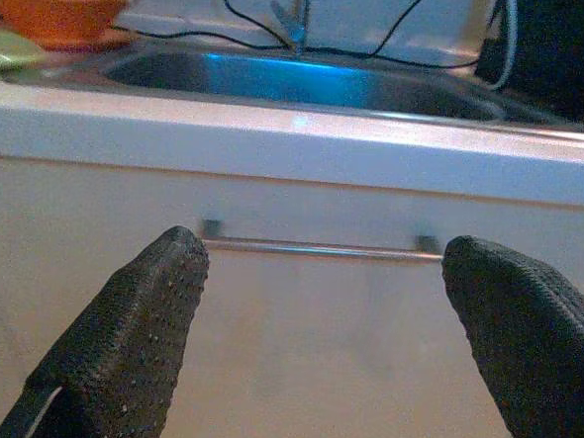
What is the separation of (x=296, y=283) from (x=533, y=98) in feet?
1.376

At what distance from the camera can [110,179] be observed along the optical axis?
288mm

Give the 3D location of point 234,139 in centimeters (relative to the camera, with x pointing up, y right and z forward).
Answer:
(5.4, -4.0, 27.4)

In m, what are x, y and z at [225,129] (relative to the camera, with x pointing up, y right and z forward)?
(0.061, -0.045, 0.271)

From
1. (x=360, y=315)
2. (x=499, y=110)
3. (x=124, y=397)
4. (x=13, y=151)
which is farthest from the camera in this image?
(x=499, y=110)

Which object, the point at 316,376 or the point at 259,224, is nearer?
the point at 259,224

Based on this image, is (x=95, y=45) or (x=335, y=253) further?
(x=95, y=45)

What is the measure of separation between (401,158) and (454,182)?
0.046 meters

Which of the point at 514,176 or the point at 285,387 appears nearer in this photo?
the point at 514,176

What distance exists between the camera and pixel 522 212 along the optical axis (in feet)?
1.049

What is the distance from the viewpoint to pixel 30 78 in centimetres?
33.2

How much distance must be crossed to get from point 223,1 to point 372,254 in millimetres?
590

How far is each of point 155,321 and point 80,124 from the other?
242mm

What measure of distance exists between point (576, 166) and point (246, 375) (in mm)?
342

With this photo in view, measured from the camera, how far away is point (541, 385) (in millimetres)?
65

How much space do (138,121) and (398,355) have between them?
319mm

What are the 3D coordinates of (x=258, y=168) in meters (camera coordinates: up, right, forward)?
(0.035, -0.023, 0.282)

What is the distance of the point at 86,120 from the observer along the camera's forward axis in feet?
0.876

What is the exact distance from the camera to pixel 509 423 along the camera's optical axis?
7.3 cm

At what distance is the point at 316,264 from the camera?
33.5 centimetres

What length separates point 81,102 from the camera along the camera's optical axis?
287 millimetres

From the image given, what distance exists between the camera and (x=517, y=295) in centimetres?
7.3

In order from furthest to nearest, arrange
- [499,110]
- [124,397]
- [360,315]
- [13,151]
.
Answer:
[499,110]
[360,315]
[13,151]
[124,397]
